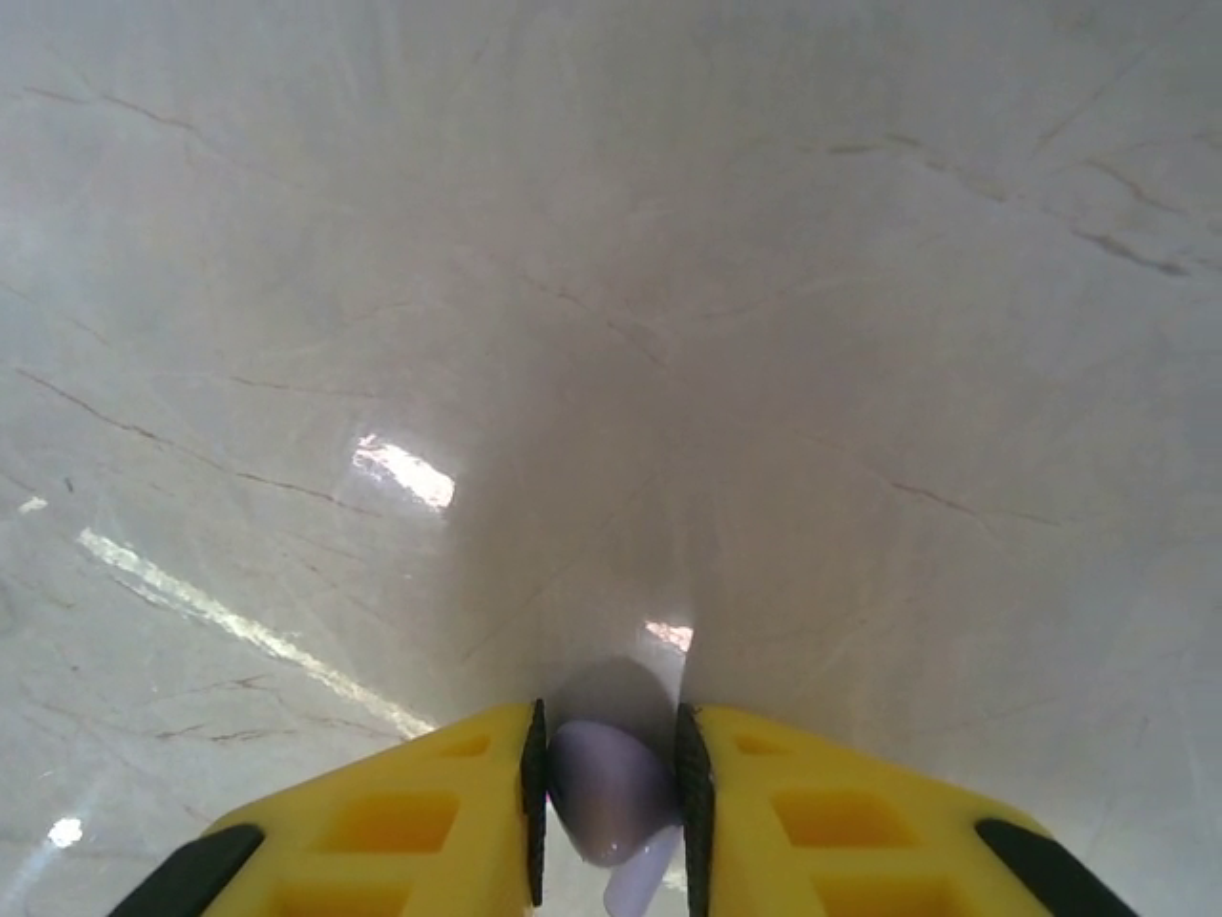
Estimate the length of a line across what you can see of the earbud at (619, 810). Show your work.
Real span ≈ 1.4 cm
Opposite edges: (570, 836), (674, 783)
Span in pixels = √((674 − 570)² + (836 − 783)²) = 117 px
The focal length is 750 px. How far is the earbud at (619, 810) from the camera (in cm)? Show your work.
Depth = focal length × real span / span in pixels = 750 × 1.4 / 117 = 9.0 cm
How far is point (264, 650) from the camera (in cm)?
9.6
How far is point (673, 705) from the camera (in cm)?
9.0
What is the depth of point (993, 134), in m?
0.062
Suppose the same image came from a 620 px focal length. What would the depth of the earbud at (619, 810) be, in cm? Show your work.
Depth = focal length × real span / span in pixels = 620 × 1.4 / 117 = 7.4 cm
